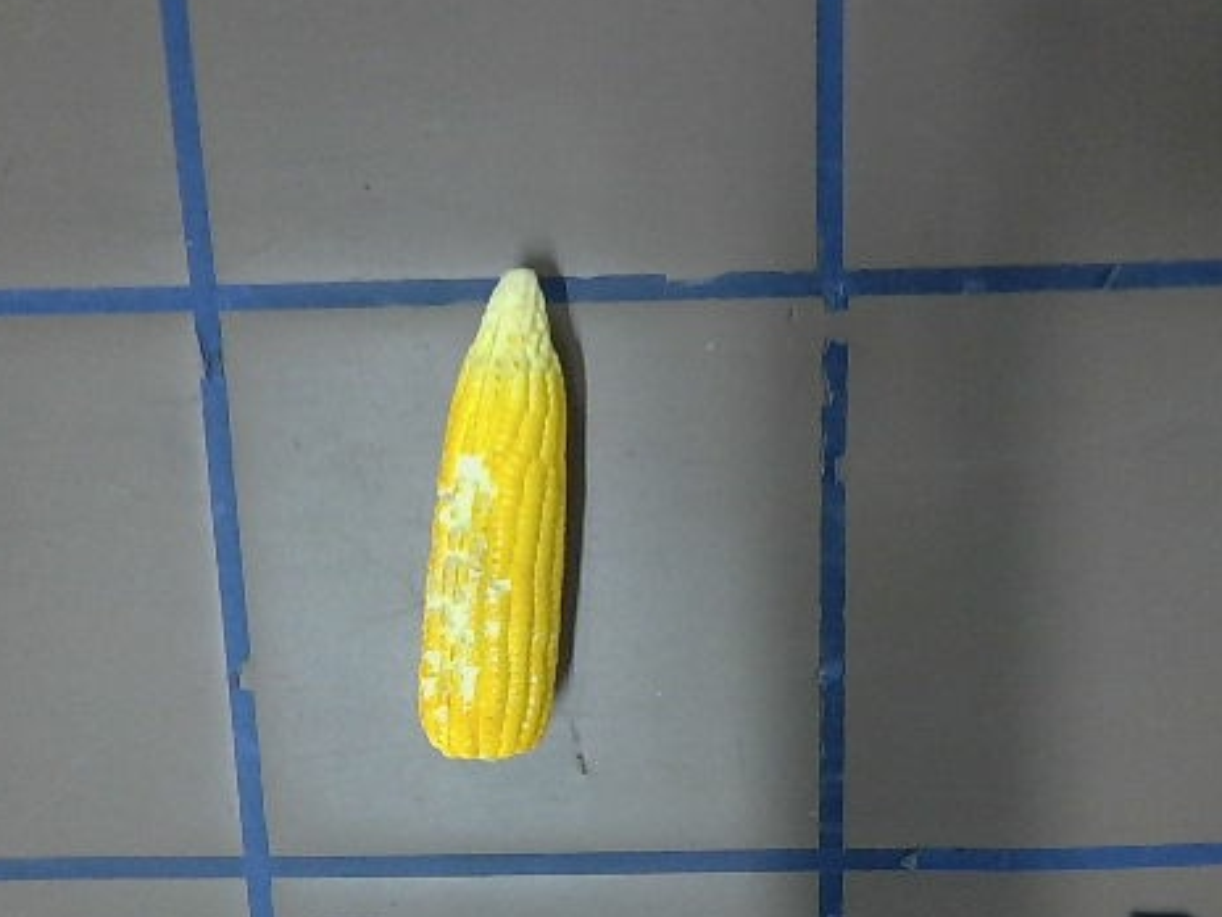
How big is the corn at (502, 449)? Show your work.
Actual size ≈ 16.2 cm
Edges: (482, 756), (514, 273)
Size in pixels = sqrt((514 - 482)^2 + (756 - 273)^2) = 484 px
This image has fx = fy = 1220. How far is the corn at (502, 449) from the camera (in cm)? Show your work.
Depth = focal length * actual size / size in pixels = 1220 * 16.2 / 484 = 40.8 cm
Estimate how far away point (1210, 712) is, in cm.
43.2
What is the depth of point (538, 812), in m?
0.444
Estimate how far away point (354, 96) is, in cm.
39.1
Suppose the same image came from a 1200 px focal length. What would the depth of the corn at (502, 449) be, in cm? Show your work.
Depth = focal length * actual size / size in pixels = 1200 * 16.2 / 484 = 40.2 cm
